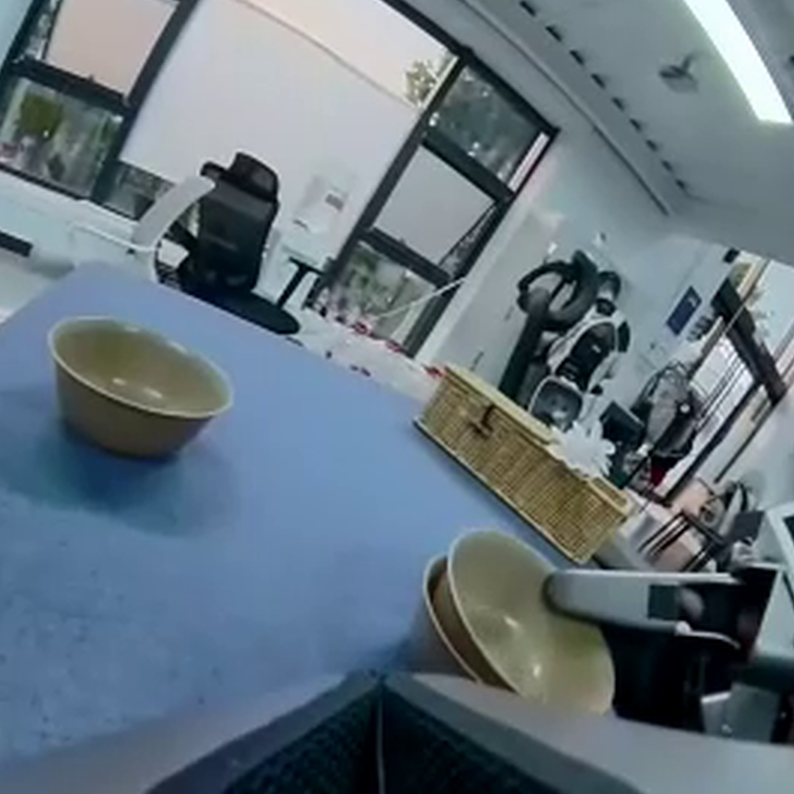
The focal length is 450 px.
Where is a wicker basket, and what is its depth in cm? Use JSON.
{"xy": [532, 464], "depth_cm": 55.9}
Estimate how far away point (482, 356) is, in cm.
307.0
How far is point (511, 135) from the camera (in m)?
2.970
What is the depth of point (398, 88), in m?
2.625
